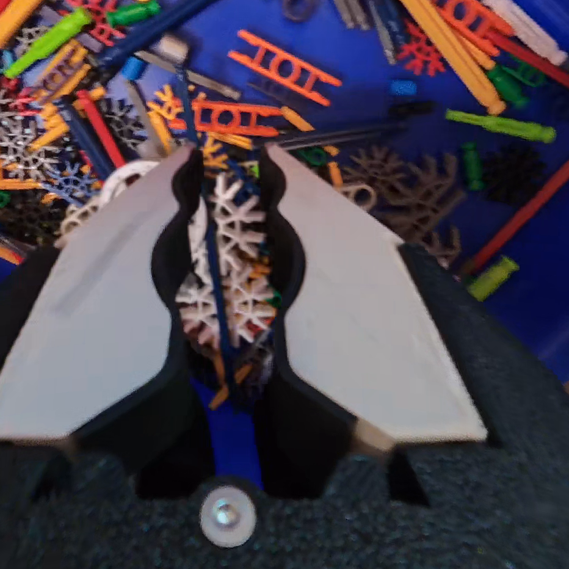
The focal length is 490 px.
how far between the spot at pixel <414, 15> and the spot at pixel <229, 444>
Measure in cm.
Close to 16.6 centimetres.
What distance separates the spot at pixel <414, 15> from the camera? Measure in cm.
Roughly 14.9 centimetres from the viewpoint.
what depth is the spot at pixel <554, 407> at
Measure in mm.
Roughly 74 millimetres.
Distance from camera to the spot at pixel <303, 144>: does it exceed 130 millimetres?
Yes.
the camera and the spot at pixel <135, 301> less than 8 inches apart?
Yes.
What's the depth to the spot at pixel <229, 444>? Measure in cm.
Looks like 20.0 centimetres.
